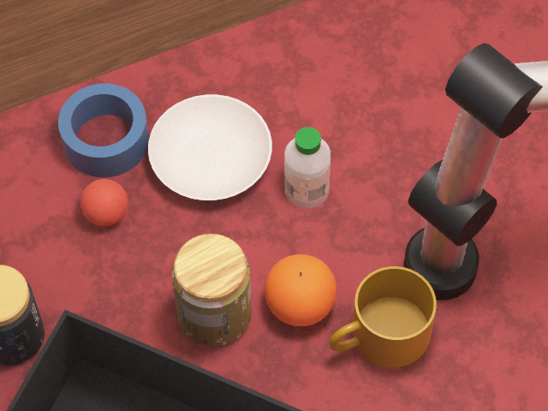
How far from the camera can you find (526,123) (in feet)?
6.33

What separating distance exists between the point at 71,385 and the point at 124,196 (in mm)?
236

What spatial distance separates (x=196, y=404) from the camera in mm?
1731

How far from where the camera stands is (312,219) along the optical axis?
1865 millimetres

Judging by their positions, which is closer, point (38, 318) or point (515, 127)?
point (515, 127)

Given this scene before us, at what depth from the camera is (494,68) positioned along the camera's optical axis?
151.7cm

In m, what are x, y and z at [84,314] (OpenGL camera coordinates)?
(-0.223, -0.128, -1.805)

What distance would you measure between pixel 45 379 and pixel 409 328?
1.388ft

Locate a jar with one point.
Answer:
[212,289]

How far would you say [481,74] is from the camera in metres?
1.52

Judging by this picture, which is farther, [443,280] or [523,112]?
[443,280]

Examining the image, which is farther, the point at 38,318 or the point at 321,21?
the point at 321,21

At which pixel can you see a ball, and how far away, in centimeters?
(104, 202), 181.8 centimeters

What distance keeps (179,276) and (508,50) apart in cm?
57.5

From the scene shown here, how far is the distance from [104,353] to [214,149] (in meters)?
0.32

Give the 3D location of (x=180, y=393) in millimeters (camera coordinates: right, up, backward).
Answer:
(-105, -211, -1724)

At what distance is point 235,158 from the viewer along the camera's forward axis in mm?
1903

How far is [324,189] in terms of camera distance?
6.069 feet

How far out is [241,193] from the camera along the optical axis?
1.88m
